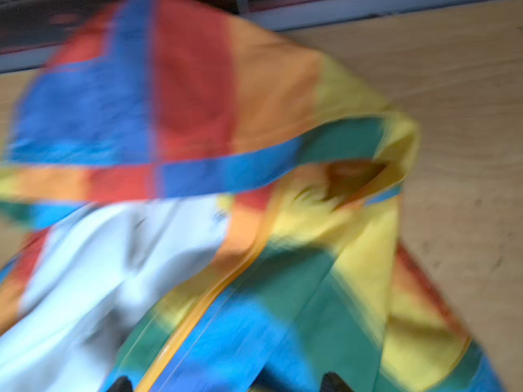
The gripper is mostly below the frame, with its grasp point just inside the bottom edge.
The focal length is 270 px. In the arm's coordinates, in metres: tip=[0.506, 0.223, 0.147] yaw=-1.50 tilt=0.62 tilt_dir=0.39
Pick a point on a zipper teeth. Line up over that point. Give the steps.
Zipper teeth: pixel (192, 319)
Spot straight below the gripper: (249, 330)
Gap right in the image ≈ -0.039 m
Gap up in the image ≈ 0.006 m
Image right, in the arm's axes = (cos(yaw), sin(yaw)) = (cos(-1.50), sin(-1.50)) = (0.071, -0.997)
Image up, in the arm's axes = (-sin(yaw), cos(yaw)) = (0.997, 0.071)
Move = gap right × image right + gap up × image up = -0.039 × (0.071, -0.997) + 0.006 × (0.997, 0.071) = (0.003, 0.039) m
New position = tip + move = (0.506, 0.223) + (0.003, 0.039) = (0.509, 0.262) m
Distance to move = √(0.003² + 0.039²) = 0.039 m
Lined up already (within 0.02 m)? 0.039 ≥ 0.02, so no
